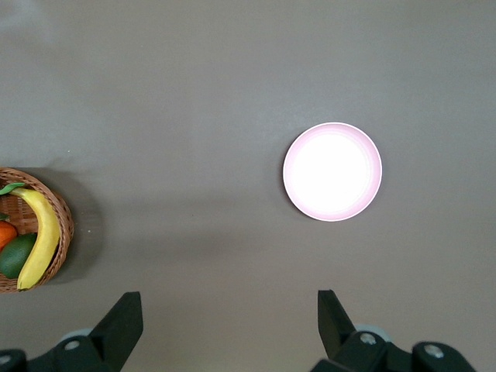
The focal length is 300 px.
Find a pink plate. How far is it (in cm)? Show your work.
Location: (333, 171)
Edges: (282, 172), (382, 172)
Apparent size = 382 - 282 = 100 px
Real size ≈ 19.8 cm
Depth = focal length * real size / apparent size = 300 * 19.8 / 100 = 59.4 cm
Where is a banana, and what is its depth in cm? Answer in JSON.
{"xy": [43, 237], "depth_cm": 56.6}
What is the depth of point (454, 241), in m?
0.63
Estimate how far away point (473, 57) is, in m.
0.59
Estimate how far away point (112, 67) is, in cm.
59.4
